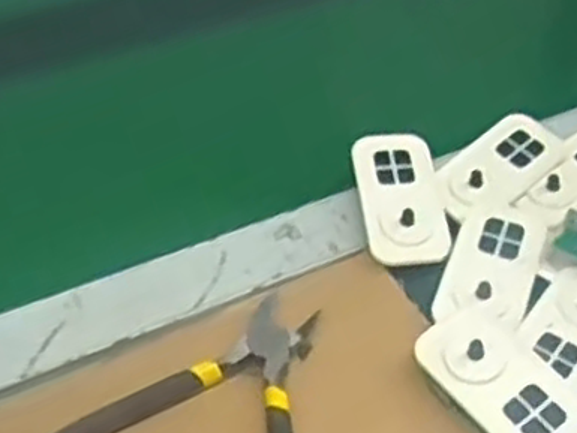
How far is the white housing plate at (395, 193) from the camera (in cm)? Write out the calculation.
Edges: (388, 134), (414, 265)
Physical size: about 6.5 cm
Size in pixels = sqrt((414 - 388)^2 + (265 - 134)^2) = 134 px
Focal length: about 970 px
Distance = focal length * physical size / size in pixels = 970 * 6.5 / 134 = 47.1 cm
